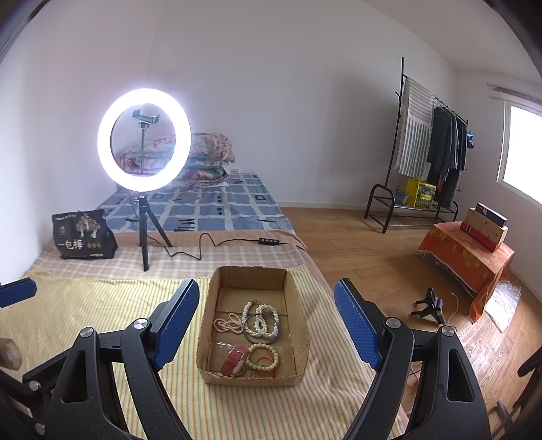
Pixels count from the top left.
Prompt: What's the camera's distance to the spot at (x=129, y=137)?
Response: Roughly 47.0 in from the viewpoint.

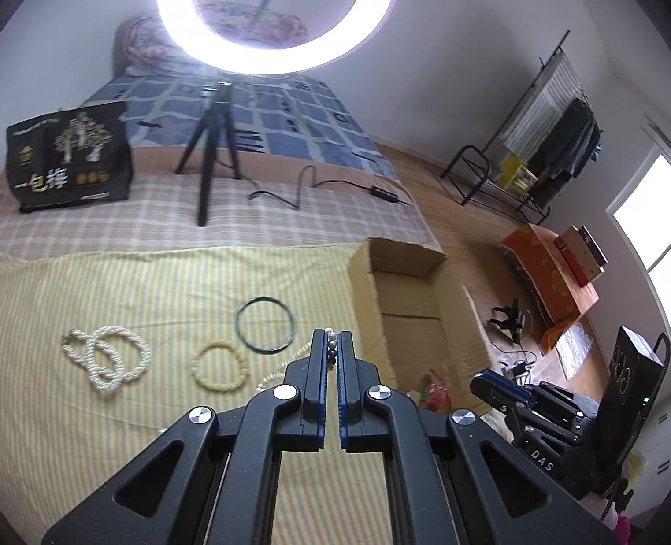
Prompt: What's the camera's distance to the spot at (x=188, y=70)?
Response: Roughly 26.9 in from the viewpoint.

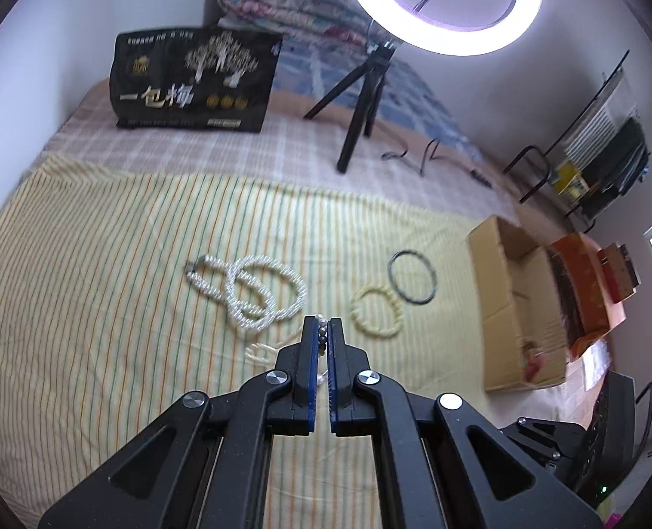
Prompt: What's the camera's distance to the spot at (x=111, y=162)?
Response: Roughly 9.1 in from the viewpoint.

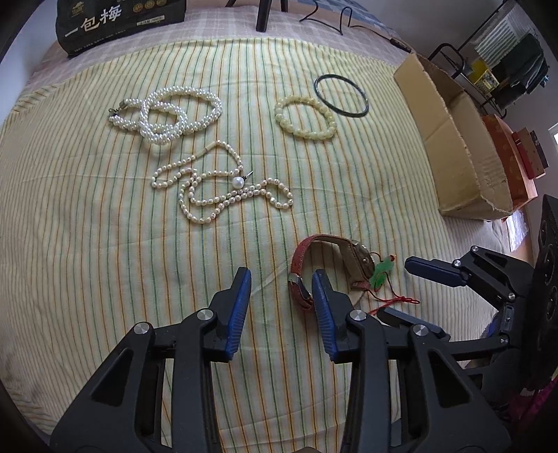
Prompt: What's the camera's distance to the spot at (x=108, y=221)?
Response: Roughly 4.8 in from the viewpoint.

